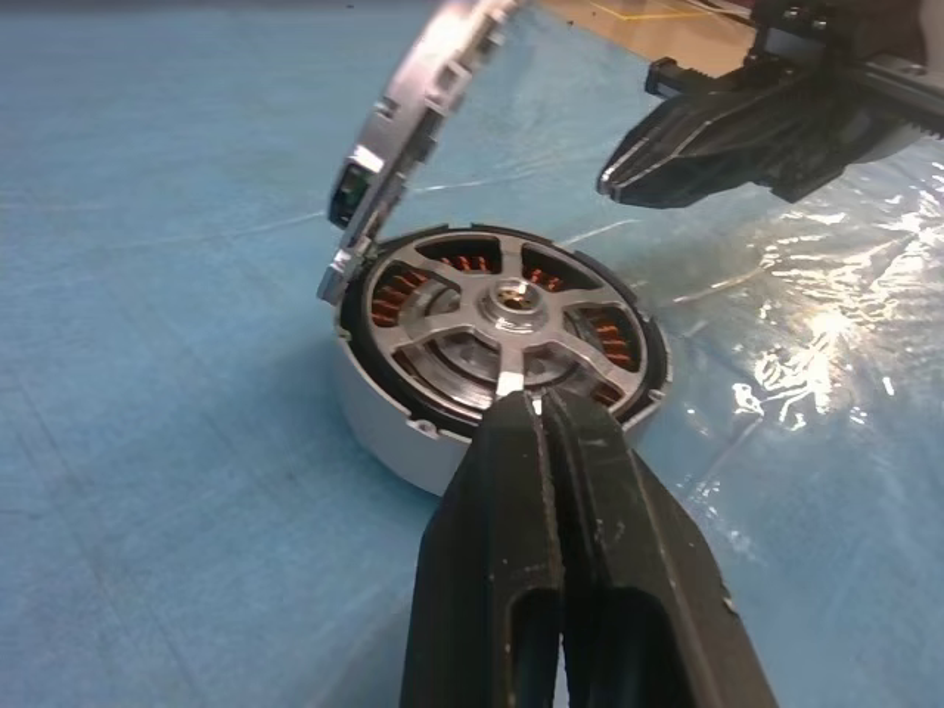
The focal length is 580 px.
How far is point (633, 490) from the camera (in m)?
0.068
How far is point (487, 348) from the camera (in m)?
0.152
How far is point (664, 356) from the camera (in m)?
0.164
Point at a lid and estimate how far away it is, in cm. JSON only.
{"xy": [424, 92], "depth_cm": 11.3}
